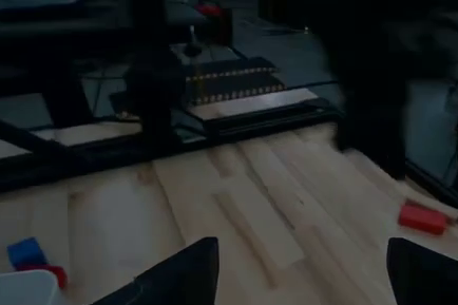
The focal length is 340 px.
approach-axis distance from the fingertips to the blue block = 251 mm
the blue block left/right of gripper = Left
